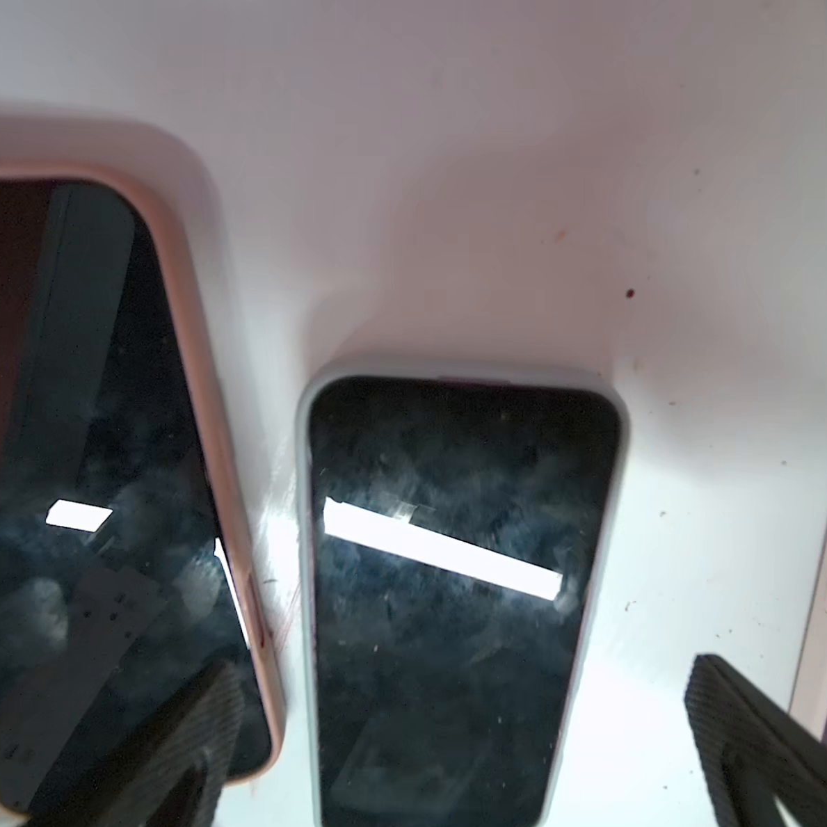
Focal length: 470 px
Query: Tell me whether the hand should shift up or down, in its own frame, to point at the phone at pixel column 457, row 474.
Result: up
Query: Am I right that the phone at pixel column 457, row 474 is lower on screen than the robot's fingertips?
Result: no
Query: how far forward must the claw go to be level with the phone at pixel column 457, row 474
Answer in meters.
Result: 0.035
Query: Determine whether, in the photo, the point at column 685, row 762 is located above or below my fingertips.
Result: below
